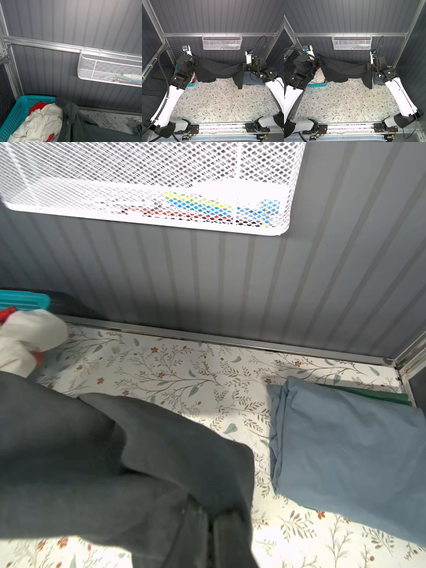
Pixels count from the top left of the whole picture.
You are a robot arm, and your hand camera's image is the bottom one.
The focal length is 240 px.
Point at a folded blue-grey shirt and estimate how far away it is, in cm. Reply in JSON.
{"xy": [355, 459], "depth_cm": 41.7}
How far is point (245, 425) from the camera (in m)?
0.517
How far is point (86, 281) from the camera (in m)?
0.608
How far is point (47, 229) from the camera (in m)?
0.505
